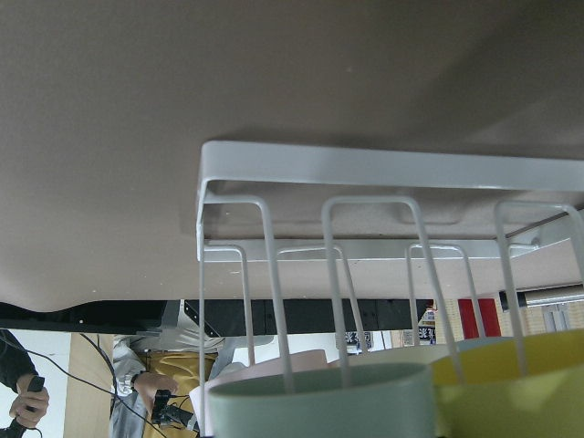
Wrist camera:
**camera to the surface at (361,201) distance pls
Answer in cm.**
21.1

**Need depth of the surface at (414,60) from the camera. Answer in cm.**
11.3

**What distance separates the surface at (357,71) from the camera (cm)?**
11.6

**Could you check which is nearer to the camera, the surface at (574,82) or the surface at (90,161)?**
surface at (574,82)

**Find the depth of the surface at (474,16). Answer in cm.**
9.9

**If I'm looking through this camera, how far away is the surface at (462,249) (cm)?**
28.2

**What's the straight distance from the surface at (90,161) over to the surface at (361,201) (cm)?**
12.3

